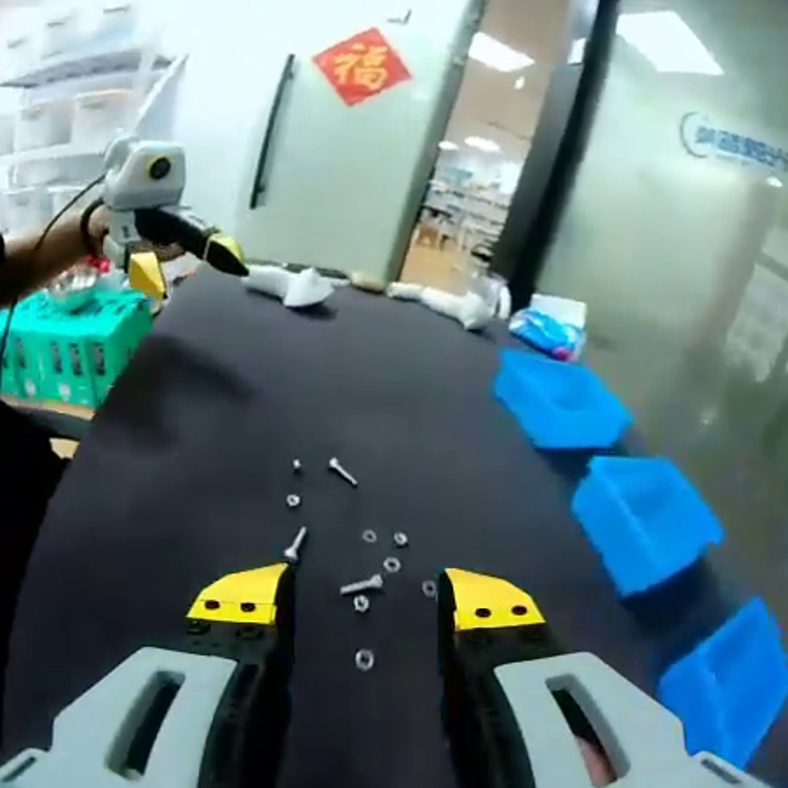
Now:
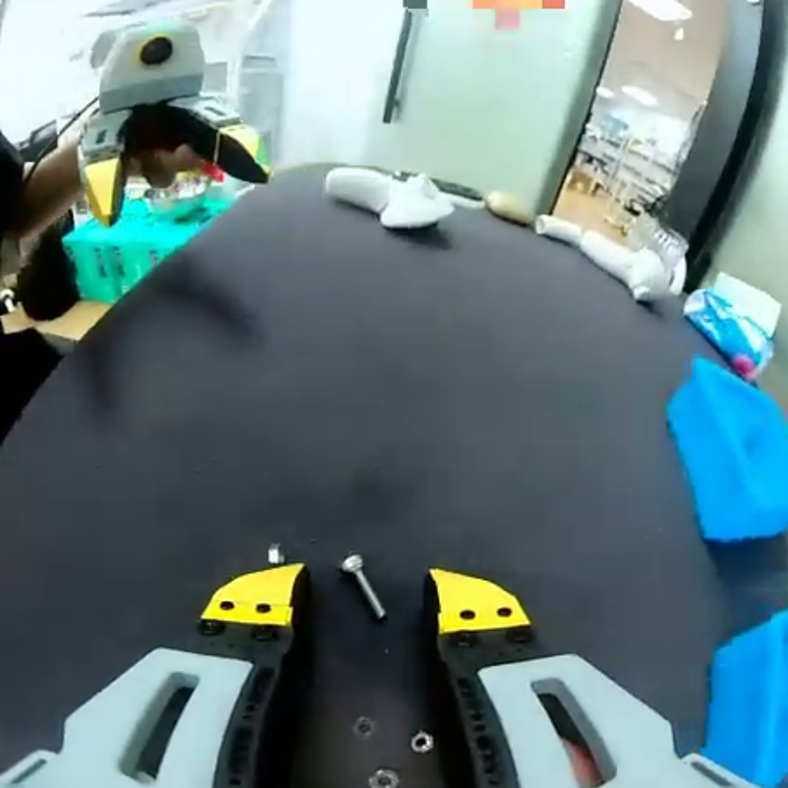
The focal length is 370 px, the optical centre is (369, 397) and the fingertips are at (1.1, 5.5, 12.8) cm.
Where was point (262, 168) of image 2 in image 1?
[244, 266]
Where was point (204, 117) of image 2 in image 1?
[191, 224]
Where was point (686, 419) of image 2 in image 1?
[504, 389]
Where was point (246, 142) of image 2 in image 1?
[231, 247]
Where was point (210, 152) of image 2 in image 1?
[198, 252]
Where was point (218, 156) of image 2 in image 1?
[207, 256]
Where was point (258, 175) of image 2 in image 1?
[241, 271]
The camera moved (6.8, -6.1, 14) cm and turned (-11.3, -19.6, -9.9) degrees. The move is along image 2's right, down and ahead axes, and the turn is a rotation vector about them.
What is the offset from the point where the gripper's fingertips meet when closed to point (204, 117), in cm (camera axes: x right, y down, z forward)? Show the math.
Match in image 1: (191, 224)
Lens distortion: too large to triangulate
Estimated depth ≈ 16.9 cm
Right of the camera ≈ -10.6 cm
Down from the camera ≈ -18.0 cm
From the fingertips = (right, down, depth) - fingertips = (-10.6, -18.0, 16.9) - (1.1, 5.5, 12.8) = (-11.7, -23.5, 4.1) cm
Between the fingers? no
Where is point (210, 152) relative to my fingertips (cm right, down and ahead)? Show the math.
Match in image 1: (198, 252)
Lens distortion: noticeable, but triangulation still works here
Without the rotation = (198, 252) rotated by (11.3, 19.6, 9.9) degrees = (359, 158)
Disparity in x = 359 - 210 = 149 px
Pixels from centre = 359 - 369 = -10 px
Depth = (focal length * move right - pixels from centre * move ahead) / disparity = (370 * 6.8 - (-10) * 14) / 149 = (2516 - (-140)) / 149 = 2656 / 149 = 17.8 cm
Right of the camera ≈ -9.9 cm
Down from the camera ≈ -15.3 cm
From the fingertips = (right, down, depth) - fingertips = (-9.9, -15.3, 17.8) - (1.1, 5.5, 12.8) = (-11.0, -20.8, 5.0) cm
Between the fingers? no
